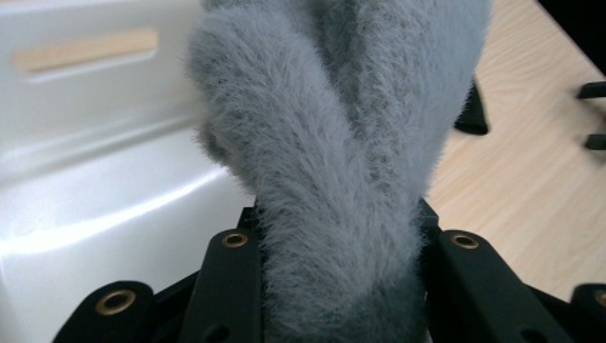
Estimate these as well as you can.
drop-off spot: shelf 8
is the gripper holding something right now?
yes, it is
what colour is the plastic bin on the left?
white
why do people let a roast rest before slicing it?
resting helps the meat hold on to its juices when you cut it.
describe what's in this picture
a robot gripper is holding a fuzzy grey item, with a white plastic bin on the left and a light wood surface on the right.
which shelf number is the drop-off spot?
shelf 8
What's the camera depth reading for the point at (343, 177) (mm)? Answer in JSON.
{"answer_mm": 73}
